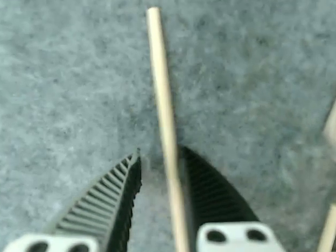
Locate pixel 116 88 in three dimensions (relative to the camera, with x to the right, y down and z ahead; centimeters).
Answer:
(-2.9, -2.1, 13.6)

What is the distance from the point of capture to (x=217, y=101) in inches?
5.37

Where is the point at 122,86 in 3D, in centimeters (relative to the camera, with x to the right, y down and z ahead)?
(-2.6, -2.2, 13.5)

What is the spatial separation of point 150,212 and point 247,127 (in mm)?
80

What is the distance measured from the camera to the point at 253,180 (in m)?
0.150

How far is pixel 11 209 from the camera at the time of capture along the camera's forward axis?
159mm

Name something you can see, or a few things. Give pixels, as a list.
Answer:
- chopstick (161, 89)

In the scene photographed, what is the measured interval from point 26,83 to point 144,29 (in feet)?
0.236

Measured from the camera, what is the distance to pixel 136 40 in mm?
128

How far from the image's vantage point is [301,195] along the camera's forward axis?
0.500ft

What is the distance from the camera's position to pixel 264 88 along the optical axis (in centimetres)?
13.4

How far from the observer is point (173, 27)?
125 mm

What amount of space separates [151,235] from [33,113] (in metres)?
0.106

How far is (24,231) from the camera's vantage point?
16.2 cm

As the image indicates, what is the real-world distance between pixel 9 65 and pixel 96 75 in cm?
4.7
